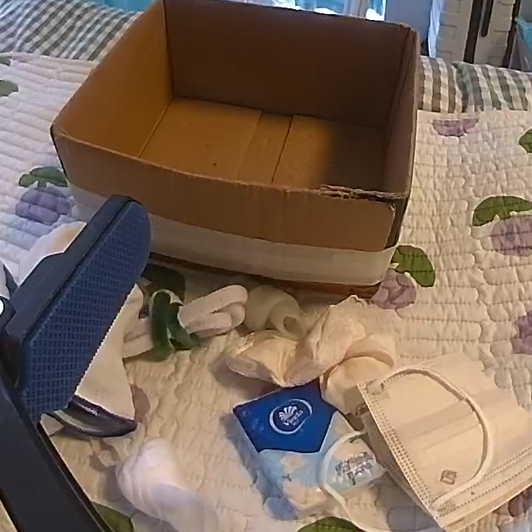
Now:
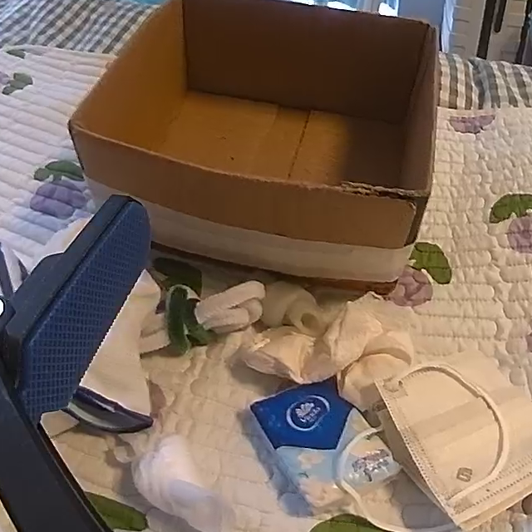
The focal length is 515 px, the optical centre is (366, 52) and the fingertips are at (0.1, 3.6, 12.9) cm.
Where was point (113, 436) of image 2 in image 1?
[97, 440]
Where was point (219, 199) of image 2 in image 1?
[202, 204]
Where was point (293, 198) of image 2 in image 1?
[274, 202]
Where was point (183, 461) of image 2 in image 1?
[167, 465]
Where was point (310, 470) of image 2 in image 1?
[293, 474]
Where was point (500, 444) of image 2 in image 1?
[485, 446]
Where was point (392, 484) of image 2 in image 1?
[377, 487]
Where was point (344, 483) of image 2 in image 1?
[328, 486]
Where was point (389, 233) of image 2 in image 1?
[370, 236]
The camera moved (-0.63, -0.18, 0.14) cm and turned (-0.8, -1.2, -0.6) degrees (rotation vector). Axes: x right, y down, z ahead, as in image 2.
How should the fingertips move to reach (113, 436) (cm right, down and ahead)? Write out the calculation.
In image 1: (97, 440)
Lens distortion: too large to triangulate
Depth ≈ 19.2 cm
Right of the camera ≈ -13.6 cm
Down from the camera ≈ 20.6 cm
From the fingertips = (right, down, depth) - fingertips = (-13.6, 20.6, 19.2) - (0.1, 3.6, 12.9) = (-13.7, 17.0, 6.3) cm
Is that point where the fingertips would close? no
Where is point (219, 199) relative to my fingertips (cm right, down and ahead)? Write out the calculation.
In image 1: (202, 204)
Lens distortion: too large to triangulate
Depth ≈ 27.2 cm
Right of the camera ≈ -8.2 cm
Down from the camera ≈ 8.3 cm
From the fingertips = (right, down, depth) - fingertips = (-8.2, 8.3, 27.2) - (0.1, 3.6, 12.9) = (-8.3, 4.7, 14.3) cm
Is that point where the fingertips would close? no
